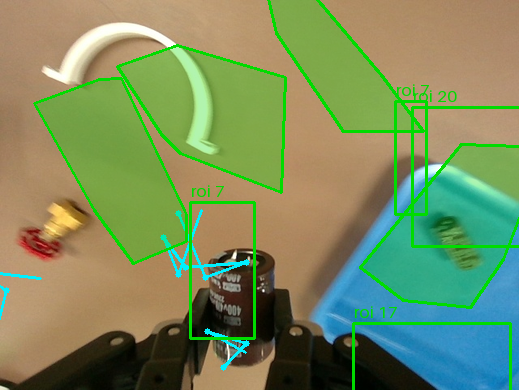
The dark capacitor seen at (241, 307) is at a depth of 12.8 cm.
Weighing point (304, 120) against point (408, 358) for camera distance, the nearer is point (304, 120).
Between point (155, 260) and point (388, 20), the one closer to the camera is point (388, 20).
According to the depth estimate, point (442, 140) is 35.0 cm from the camera.
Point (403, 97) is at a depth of 33.9 cm.
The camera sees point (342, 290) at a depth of 38.3 cm.
